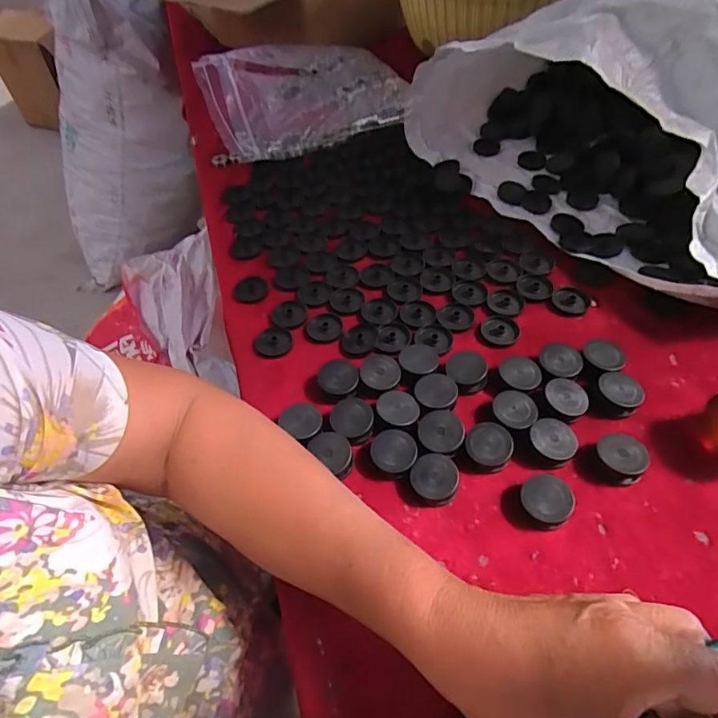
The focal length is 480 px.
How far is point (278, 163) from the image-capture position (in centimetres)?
61.6

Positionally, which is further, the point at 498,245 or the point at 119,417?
the point at 498,245

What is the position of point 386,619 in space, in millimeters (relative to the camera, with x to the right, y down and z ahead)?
(13, 123, 228)

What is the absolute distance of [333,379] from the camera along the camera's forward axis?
388 mm

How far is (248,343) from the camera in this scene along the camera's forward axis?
0.441 metres

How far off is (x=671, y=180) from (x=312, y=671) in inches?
20.79

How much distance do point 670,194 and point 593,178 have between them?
80 millimetres

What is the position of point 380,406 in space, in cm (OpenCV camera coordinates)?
(1.6, 3.6, 36.9)

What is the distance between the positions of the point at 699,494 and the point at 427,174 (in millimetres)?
427

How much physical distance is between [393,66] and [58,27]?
94.7 centimetres

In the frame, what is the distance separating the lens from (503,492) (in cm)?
34.0

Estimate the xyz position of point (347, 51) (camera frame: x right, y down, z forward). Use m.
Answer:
(-0.017, -0.457, 0.719)

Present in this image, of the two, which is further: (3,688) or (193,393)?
(193,393)

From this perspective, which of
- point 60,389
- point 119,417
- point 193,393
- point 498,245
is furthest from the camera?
point 498,245

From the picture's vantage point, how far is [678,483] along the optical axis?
1.103 feet

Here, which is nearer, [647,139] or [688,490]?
[688,490]

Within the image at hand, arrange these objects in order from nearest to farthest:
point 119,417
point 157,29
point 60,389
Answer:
1. point 60,389
2. point 119,417
3. point 157,29

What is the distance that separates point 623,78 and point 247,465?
430 mm

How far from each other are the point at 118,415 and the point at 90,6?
1.240 meters

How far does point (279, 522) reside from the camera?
265 millimetres

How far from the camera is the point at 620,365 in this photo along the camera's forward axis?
15.02 inches

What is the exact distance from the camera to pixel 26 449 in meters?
0.231

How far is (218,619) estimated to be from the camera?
1.085 feet
